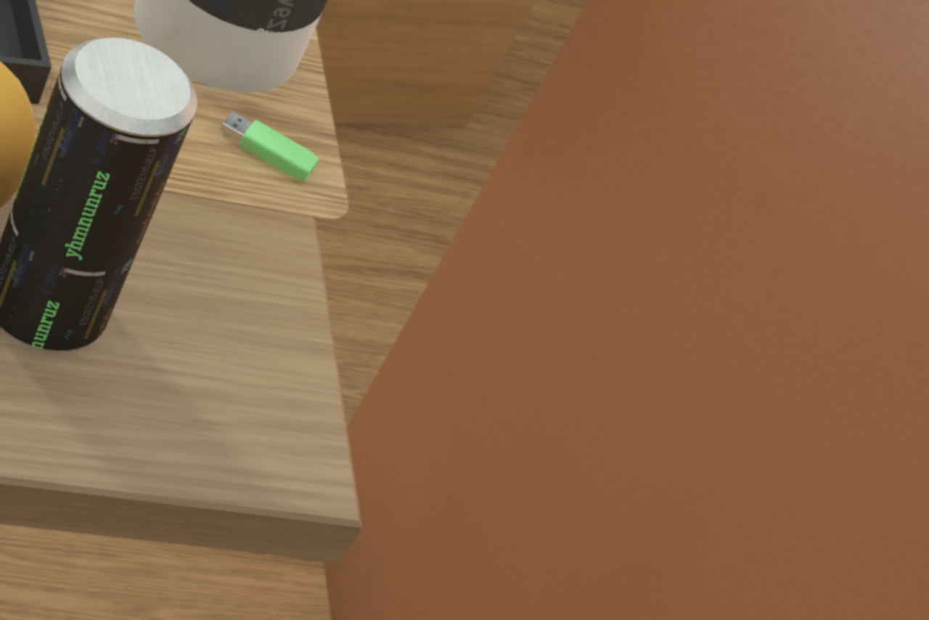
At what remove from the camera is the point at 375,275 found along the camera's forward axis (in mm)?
2147

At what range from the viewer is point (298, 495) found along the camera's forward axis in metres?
0.83

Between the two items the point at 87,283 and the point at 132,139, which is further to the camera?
the point at 87,283

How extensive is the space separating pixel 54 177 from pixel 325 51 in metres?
1.45

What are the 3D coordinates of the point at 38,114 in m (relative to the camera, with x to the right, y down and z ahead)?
(-0.198, -0.091, 0.922)

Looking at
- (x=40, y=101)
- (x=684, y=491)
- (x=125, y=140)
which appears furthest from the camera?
(x=684, y=491)

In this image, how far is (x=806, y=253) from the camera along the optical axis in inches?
46.38

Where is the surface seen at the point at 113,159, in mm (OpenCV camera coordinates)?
(-132, -57, 749)

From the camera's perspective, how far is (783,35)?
1.24 metres

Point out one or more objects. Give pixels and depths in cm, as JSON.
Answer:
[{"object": "can", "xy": [90, 190], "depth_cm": 76.0}]

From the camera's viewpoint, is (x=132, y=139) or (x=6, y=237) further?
(x=6, y=237)

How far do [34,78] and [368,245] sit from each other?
49.81 inches

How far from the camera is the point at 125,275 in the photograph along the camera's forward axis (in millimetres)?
813

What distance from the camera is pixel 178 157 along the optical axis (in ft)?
3.09

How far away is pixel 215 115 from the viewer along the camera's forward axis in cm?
97.2

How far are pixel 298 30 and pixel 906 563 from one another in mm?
419

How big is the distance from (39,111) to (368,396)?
2.981ft

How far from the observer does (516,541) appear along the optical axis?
147.9 cm
